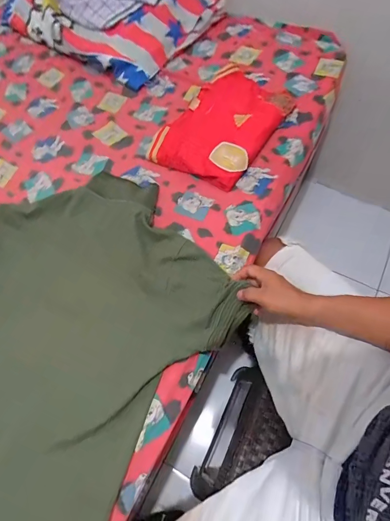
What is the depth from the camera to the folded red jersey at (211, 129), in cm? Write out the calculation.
Edges: (240, 70), (166, 167)
Real size across the line of sight ≈ 28.3 cm
Size in pixels = √((240 − 166)² + (167 − 70)²) = 122 px
Focal length ≈ 310 px
Depth = focal length × real size / size in pixels = 310 × 28.3 / 122 = 71.9 cm
